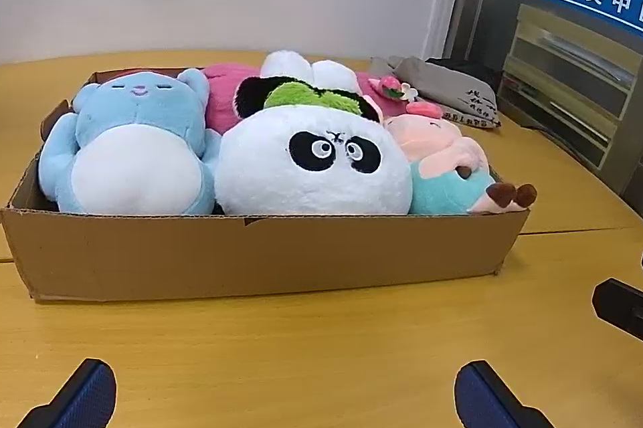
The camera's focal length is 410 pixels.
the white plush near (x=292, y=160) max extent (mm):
158
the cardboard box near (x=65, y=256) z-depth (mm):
266
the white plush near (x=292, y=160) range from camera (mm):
304
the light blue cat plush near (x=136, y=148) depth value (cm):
29.6
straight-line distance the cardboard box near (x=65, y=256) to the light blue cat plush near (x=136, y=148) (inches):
3.9
